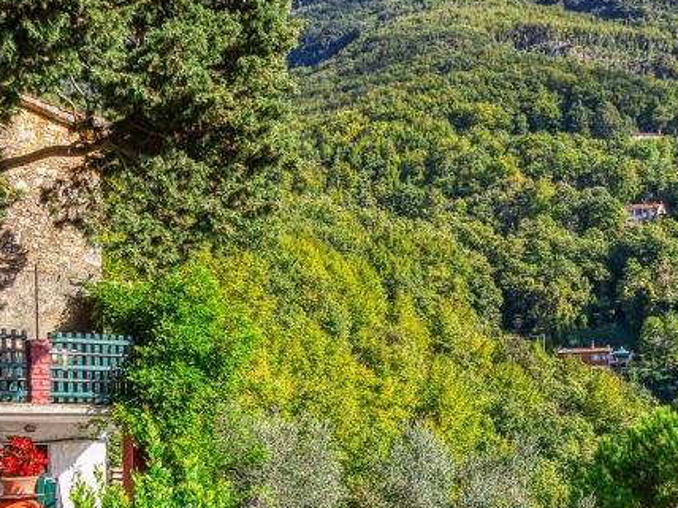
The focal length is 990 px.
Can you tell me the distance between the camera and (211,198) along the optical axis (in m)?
13.0

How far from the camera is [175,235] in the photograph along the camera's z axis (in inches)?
515

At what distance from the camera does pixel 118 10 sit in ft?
34.1

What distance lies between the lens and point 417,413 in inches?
1585

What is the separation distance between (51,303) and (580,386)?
160 feet

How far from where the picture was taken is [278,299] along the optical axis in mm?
39424

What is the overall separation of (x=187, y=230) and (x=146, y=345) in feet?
6.18

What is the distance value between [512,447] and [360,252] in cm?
1667

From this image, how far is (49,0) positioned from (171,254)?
451 cm

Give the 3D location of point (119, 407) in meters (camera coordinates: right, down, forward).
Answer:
(-3.06, 2.14, 13.41)

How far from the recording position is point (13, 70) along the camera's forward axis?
9986 mm

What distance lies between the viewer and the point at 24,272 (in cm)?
1548

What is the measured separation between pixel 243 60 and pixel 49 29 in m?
3.18

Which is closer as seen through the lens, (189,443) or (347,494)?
(189,443)

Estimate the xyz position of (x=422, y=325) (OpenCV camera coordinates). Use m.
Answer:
(4.21, 3.76, 52.22)

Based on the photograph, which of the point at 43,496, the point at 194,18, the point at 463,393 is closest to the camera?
the point at 43,496

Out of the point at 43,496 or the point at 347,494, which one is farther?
the point at 347,494

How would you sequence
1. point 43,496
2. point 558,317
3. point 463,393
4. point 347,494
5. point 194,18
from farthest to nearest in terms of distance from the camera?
1. point 558,317
2. point 463,393
3. point 347,494
4. point 194,18
5. point 43,496

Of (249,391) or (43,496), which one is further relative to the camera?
(249,391)

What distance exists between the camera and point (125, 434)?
1384 cm

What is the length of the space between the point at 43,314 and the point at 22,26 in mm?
6870

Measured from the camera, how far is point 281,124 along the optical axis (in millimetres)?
12855

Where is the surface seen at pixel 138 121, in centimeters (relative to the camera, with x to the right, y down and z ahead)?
(-248, -163, 1206)
